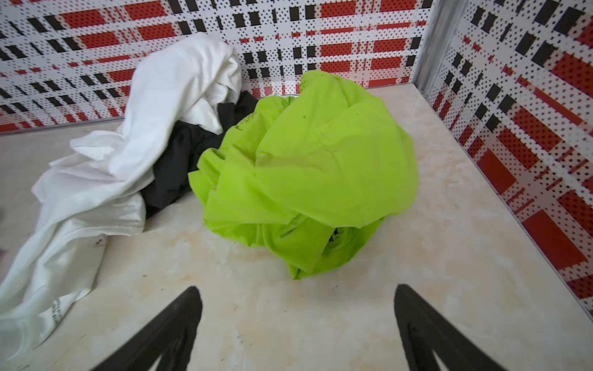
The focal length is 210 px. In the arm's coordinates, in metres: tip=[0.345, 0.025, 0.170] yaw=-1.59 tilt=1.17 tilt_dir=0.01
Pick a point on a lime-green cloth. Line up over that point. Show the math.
Lime-green cloth: at (305, 167)
Where the gripper would land: (308, 338)
Offset right in the image ≈ 0.006 m
Offset up in the image ≈ 0.112 m
Image right, in the arm's axes = (cos(yaw), sin(yaw)) = (cos(-1.59), sin(-1.59)) = (-0.019, -1.000)
Image up, in the arm's axes = (-sin(yaw), cos(yaw)) = (1.000, -0.019)
Move = offset right × image right + offset up × image up = 0.006 × (-0.019, -1.000) + 0.112 × (1.000, -0.019) = (0.112, -0.008) m
Target = tip + move = (0.345, 0.025) + (0.112, -0.008) = (0.457, 0.017) m
Length of the move = √(0.112² + (-0.008)²) = 0.112 m
Lined up before the move (within 0.02 m)? 0.112 ≥ 0.02, so no
